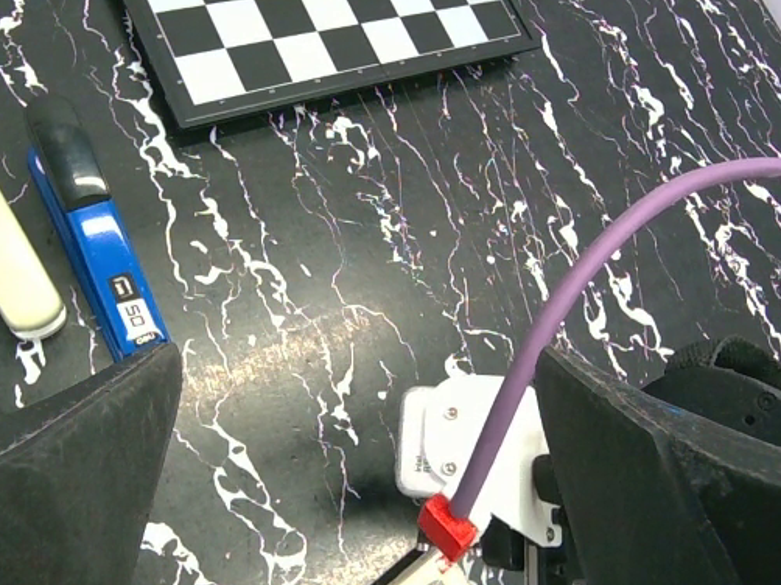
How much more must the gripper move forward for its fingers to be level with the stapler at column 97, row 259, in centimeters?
Approx. 13.3 cm.
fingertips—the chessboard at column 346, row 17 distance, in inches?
Around 14.7 in, I'd say.
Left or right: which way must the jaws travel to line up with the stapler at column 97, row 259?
Left, I think.
